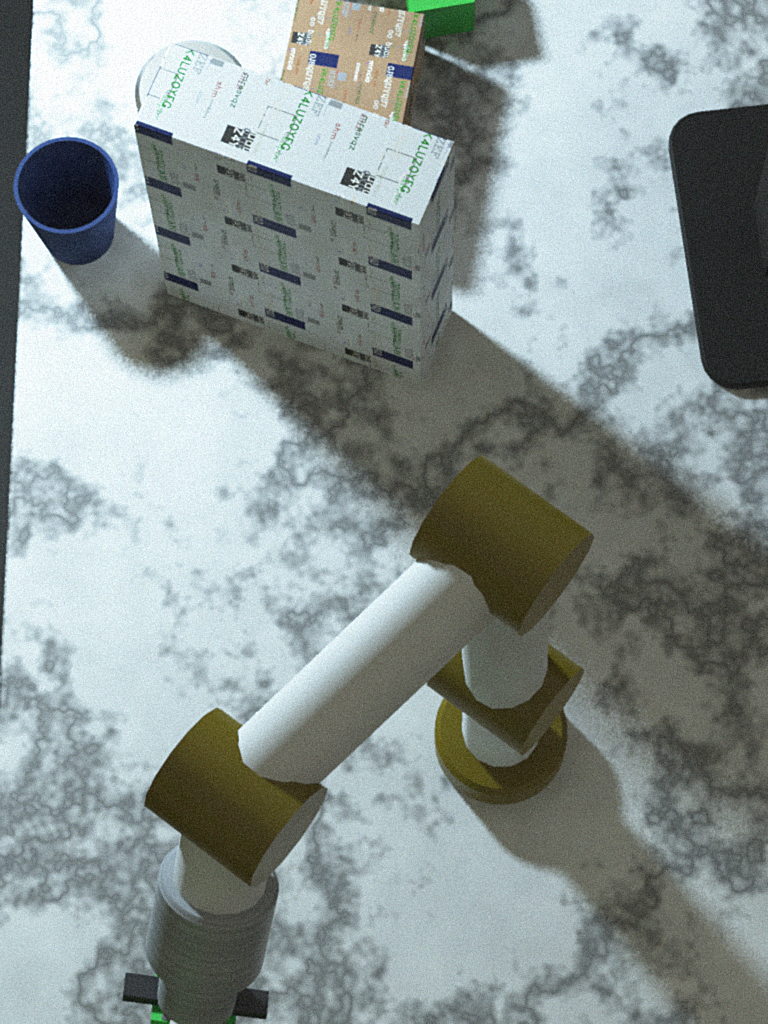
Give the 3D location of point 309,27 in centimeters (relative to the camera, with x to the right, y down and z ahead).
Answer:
(-5.5, -35.6, 236.7)

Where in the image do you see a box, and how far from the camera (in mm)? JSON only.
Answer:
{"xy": [299, 212], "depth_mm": 2122}

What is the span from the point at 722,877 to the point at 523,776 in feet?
0.509

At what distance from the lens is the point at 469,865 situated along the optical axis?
7.309ft

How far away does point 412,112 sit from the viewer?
2.407 metres

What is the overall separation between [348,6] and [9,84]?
3.568 ft

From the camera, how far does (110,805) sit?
2.245m

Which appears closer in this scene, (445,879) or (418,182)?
(418,182)

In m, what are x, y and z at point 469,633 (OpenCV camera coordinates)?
(0.047, 0.067, 1.781)

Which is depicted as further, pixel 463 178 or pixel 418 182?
pixel 463 178

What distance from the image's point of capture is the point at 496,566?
1.757 metres

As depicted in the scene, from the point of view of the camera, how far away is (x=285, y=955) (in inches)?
87.00

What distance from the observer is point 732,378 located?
2.328 m

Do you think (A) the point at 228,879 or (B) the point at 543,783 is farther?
(B) the point at 543,783

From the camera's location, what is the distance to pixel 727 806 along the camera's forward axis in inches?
88.13

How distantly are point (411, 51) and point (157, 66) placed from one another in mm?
190

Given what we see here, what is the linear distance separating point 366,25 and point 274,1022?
72.8cm

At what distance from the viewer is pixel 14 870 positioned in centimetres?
223.1
